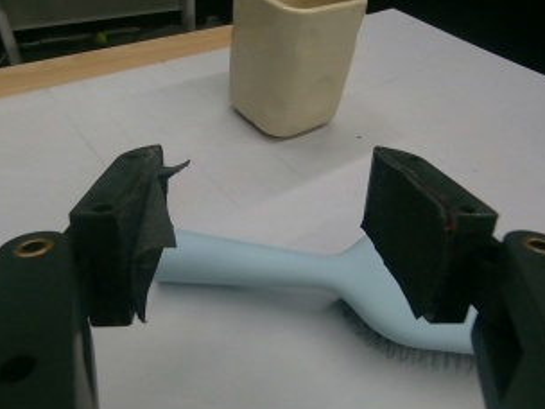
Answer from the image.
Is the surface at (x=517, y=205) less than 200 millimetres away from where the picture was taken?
nope
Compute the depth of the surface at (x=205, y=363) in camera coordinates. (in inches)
I'd estimate 7.5 inches.
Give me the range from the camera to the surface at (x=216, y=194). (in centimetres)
It's roughly 27.5 centimetres from the lens.
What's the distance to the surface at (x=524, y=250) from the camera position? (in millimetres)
Roughly 75 millimetres.
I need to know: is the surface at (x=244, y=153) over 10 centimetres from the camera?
yep
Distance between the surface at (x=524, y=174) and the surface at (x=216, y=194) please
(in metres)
Just about 0.264 metres.
